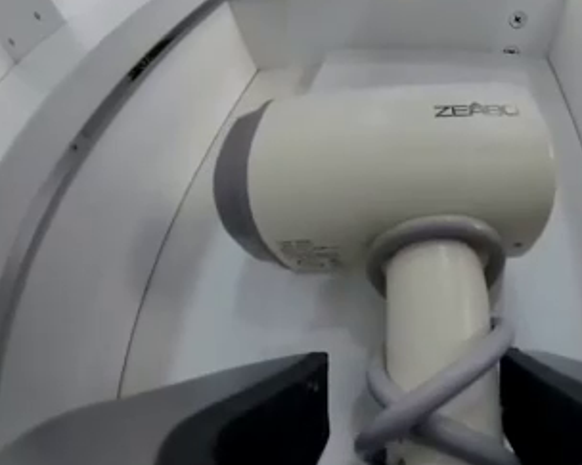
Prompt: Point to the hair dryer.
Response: (x=387, y=178)

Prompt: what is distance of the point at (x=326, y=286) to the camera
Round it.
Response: 15 centimeters

